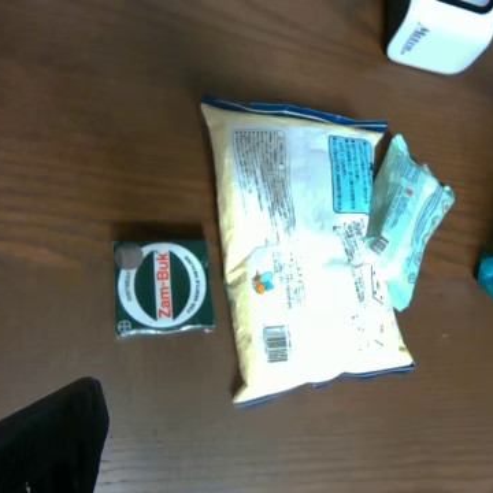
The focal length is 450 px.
(1) quick check: the small green square Zam-Buk tin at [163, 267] left or right of the tool tip
Solution: Left, judging by the image.
(2) How far must you still advance to be level with the small green square Zam-Buk tin (centimetres)?
Solution: Around 18.7 centimeters to go.
